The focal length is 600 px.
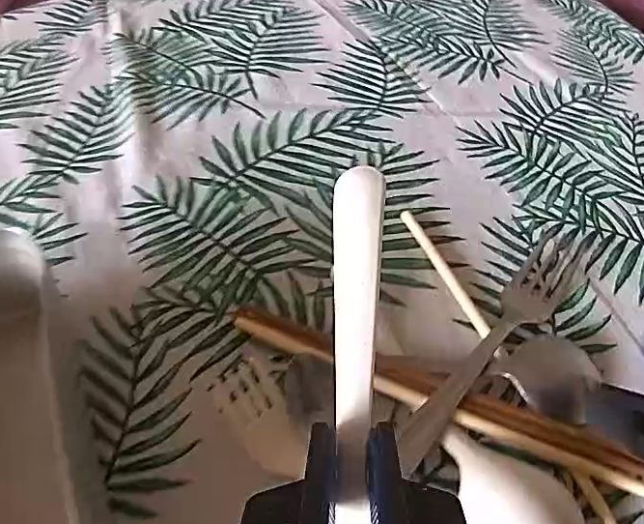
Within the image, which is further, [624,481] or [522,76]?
[522,76]

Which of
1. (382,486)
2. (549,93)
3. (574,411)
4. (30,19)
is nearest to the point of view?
(382,486)

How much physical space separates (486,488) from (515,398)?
0.183ft

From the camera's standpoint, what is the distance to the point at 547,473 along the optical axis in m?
0.220

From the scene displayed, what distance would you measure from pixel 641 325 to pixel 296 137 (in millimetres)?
229

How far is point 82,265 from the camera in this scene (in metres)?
0.290

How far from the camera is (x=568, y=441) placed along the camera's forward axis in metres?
0.222

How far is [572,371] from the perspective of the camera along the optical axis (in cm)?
25.0

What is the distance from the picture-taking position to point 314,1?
50.5 centimetres

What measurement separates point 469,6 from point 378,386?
0.423 metres

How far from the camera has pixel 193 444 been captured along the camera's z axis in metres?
0.228

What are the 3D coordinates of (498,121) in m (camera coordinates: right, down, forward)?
(0.119, -0.097, 0.385)

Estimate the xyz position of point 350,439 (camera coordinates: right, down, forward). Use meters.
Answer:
(0.006, 0.038, 0.122)

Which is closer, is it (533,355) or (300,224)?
(533,355)

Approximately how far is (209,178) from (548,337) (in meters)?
0.205

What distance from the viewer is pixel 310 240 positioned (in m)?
0.306

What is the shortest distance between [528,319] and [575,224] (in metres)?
0.083

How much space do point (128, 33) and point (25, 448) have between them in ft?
1.197

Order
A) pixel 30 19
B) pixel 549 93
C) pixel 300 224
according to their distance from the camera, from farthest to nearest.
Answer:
pixel 30 19 > pixel 549 93 > pixel 300 224

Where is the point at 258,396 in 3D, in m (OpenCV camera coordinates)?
(-0.027, 0.056, 0.244)

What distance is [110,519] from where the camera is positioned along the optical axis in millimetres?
201

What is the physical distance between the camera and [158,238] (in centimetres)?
30.3

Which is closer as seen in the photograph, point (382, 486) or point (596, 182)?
point (382, 486)
